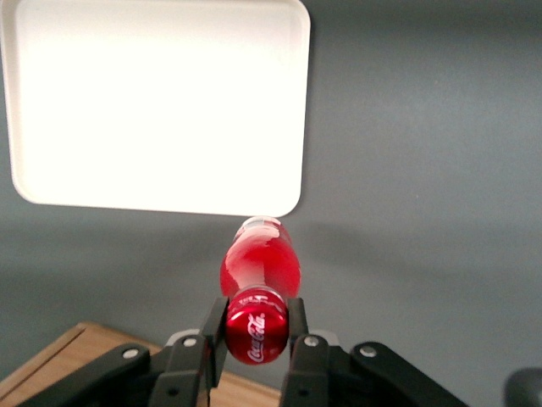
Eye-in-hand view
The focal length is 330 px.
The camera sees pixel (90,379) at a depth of 0.09 m.
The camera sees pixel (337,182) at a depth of 0.42 m.
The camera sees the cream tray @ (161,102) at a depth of 0.41 m.
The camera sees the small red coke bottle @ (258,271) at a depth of 0.16 m.
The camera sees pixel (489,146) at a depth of 0.41 m.
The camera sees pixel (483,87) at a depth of 0.40 m.
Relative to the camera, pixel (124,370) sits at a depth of 0.10 m.
